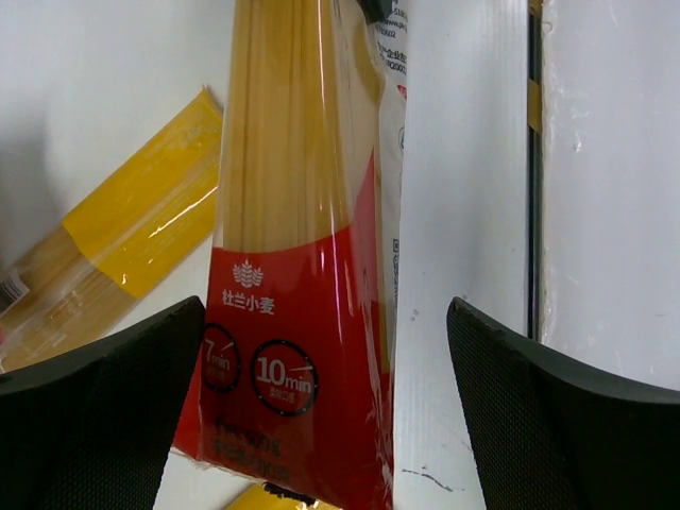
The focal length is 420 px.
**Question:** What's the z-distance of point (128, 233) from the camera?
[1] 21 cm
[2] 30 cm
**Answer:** 2

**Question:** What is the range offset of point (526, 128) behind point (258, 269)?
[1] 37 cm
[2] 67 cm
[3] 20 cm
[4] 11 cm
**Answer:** 3

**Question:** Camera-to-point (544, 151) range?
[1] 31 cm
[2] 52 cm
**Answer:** 1

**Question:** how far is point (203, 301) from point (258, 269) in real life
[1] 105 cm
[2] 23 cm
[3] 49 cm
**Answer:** 2

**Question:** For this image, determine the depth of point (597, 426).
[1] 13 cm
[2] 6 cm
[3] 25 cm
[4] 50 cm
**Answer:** 2

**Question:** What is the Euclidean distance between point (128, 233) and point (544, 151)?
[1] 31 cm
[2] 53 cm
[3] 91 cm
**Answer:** 1

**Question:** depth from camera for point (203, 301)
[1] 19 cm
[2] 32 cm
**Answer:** 2

